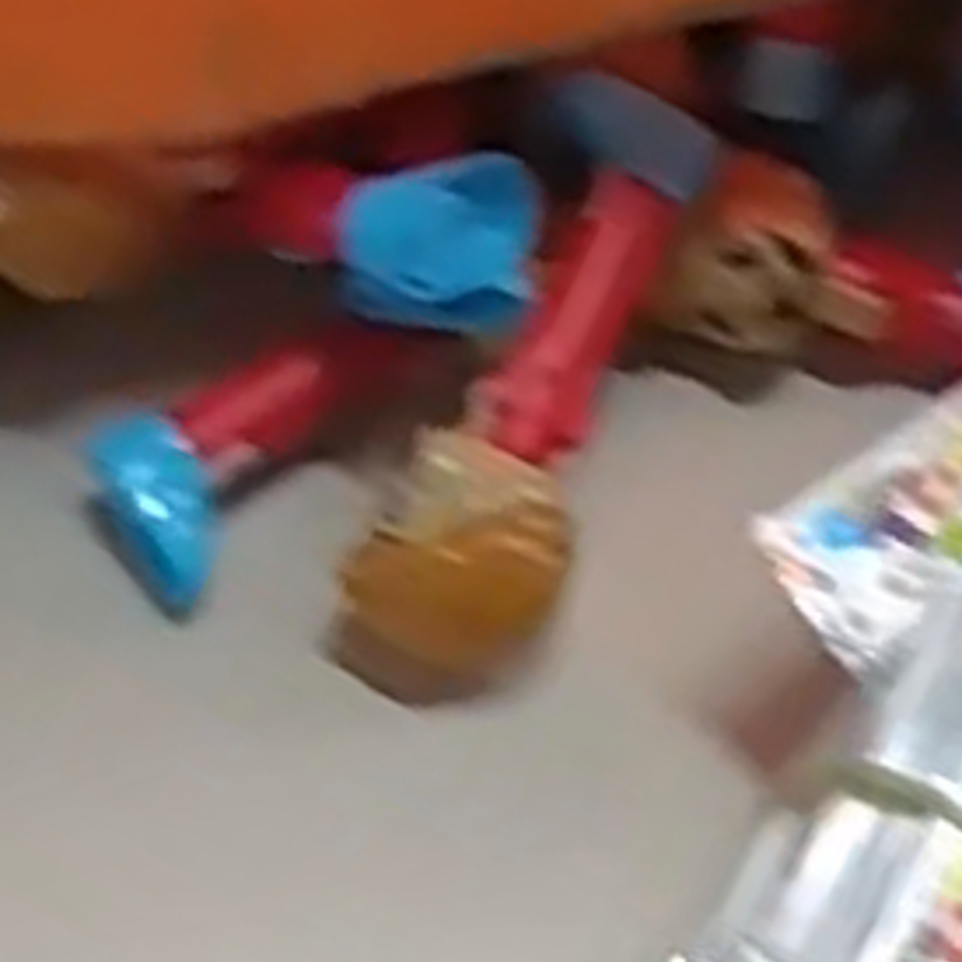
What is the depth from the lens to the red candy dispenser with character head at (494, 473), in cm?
49.5
